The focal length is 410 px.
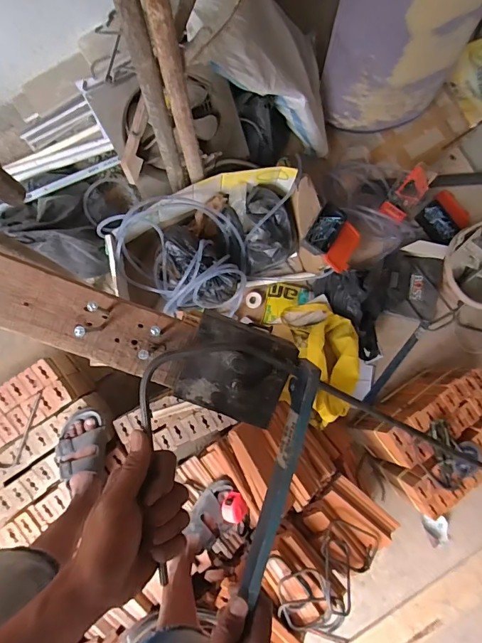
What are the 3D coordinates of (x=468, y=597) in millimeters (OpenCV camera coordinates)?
(759, 923, 1377)

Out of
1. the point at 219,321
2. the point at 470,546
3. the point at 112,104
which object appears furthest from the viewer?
the point at 470,546

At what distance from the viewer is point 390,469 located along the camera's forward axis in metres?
1.24

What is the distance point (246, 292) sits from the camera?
1.31m

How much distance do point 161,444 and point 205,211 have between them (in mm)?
649

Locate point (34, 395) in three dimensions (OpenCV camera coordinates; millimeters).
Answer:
(-514, 185, 1026)

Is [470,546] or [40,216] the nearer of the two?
[40,216]

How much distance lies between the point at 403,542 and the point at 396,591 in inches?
6.40

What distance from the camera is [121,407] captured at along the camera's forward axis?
3.739ft

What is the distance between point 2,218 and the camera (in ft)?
3.69

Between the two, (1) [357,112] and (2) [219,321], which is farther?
(1) [357,112]

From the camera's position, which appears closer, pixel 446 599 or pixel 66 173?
pixel 66 173

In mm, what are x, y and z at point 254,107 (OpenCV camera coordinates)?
(38, -593, 1141)

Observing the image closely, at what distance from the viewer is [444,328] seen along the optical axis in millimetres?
1356

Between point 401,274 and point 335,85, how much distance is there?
59.2cm

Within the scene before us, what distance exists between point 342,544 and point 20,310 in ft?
3.48

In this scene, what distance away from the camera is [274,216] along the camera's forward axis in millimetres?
1174

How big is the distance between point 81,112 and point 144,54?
22.28 inches

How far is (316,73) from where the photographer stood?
1.28m

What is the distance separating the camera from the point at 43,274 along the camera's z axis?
0.34 m

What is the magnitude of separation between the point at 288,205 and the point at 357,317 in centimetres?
39.1

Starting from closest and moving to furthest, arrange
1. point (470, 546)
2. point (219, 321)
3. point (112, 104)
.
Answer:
point (219, 321) → point (112, 104) → point (470, 546)

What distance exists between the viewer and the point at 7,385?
3.379ft
